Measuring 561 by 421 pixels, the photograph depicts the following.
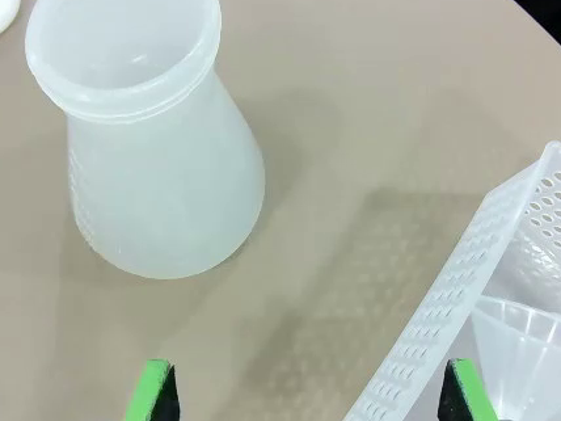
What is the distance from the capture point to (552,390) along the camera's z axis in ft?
0.892

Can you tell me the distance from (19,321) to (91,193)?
11.9cm

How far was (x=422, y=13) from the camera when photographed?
314 millimetres

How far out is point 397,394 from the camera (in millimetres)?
200

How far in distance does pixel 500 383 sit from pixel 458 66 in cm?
21.8

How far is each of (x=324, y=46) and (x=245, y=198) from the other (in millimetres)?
129

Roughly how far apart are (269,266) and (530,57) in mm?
261

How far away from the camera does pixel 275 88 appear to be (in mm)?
285

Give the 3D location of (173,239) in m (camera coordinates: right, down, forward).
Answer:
(-0.048, 0.013, 0.207)

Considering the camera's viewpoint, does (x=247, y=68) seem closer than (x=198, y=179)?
No

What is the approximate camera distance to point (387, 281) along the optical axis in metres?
0.271

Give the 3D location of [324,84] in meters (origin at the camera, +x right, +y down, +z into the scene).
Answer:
(0.027, -0.079, 0.290)

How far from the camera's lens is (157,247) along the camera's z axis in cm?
21.2

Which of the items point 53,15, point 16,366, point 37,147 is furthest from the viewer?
point 37,147

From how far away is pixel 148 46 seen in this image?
10.3 centimetres

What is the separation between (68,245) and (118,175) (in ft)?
0.414

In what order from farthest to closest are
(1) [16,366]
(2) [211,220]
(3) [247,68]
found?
(3) [247,68]
(1) [16,366]
(2) [211,220]

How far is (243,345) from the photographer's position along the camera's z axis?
252mm

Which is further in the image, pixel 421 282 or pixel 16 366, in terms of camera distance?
pixel 421 282

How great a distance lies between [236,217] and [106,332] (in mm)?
99

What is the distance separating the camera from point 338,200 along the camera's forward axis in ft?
0.907

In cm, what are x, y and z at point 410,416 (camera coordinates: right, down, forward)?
(7.8, 12.2, 25.7)

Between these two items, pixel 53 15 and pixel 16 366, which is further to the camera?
pixel 16 366
